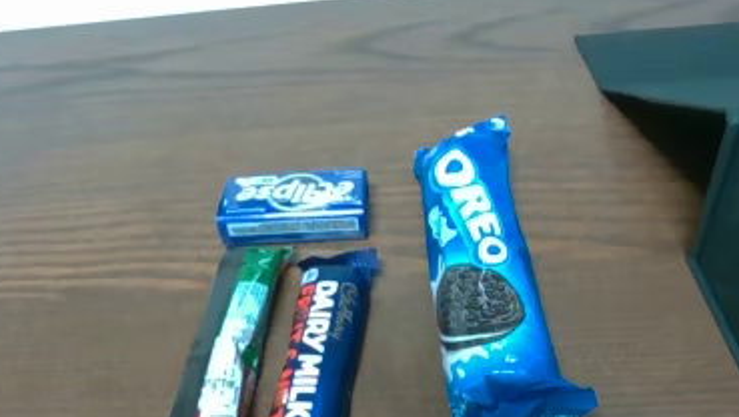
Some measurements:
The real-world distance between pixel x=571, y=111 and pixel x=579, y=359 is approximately 20 centimeters.
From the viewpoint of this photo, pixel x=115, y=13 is 62 centimeters away.
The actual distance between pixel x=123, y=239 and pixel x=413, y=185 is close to 17 centimeters.
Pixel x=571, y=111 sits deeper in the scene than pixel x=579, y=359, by 15 centimeters.
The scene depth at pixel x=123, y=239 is 37 centimeters.
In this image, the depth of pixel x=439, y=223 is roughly 29 centimeters.
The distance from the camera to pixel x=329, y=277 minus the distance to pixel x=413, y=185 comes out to -8 centimeters.
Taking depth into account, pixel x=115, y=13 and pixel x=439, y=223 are 46 centimeters apart.
